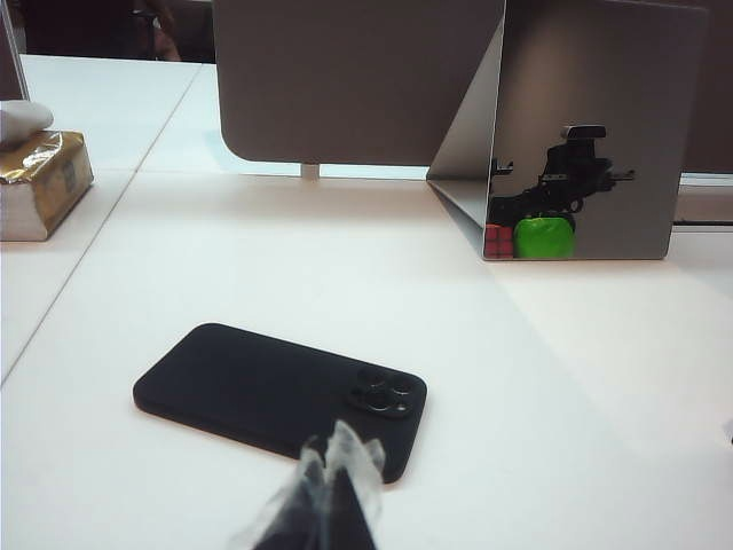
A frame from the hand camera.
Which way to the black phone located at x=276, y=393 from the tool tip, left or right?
left
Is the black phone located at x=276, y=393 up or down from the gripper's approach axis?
down
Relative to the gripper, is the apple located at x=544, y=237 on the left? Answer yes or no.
no
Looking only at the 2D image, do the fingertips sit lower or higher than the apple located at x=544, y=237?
lower
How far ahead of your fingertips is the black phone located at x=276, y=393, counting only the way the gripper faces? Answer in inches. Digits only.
6.6
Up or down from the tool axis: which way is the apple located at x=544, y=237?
down
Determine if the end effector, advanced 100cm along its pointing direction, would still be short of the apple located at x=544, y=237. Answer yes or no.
no
